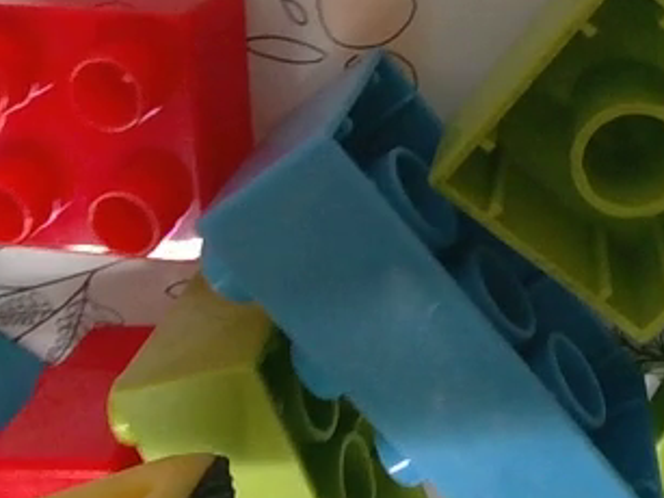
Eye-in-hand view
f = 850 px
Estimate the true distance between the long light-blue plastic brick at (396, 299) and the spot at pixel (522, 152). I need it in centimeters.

That's roughly 2.5 centimeters.

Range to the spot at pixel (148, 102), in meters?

Around 0.095 meters.

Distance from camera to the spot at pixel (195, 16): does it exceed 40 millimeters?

Yes.

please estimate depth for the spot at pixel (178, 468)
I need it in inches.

The depth is 3.5 inches.

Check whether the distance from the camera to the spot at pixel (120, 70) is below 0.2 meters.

Yes.

